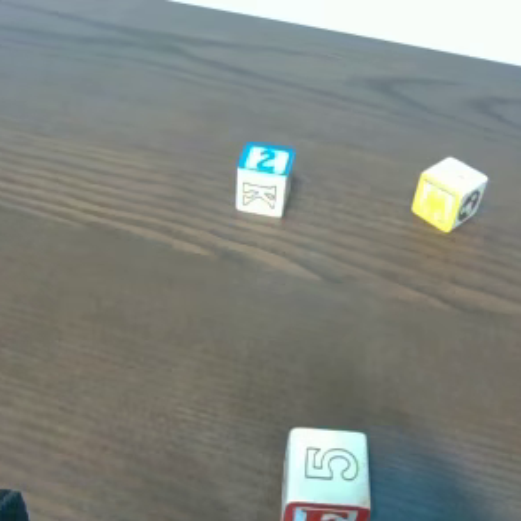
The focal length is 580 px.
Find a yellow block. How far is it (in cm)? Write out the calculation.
Position in the image: (436, 202)
Edge pixels: (417, 192), (455, 215)
Span in the image = sqrt((455 - 417)**2 + (215 - 192)**2) = 44 px
Physical span ~ 2.7 cm
Distance = focal length * physical span / span in the image = 580 * 2.7 / 44 = 35.6 cm
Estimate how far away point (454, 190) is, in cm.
33.8
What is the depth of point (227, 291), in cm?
30.5
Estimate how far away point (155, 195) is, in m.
0.354
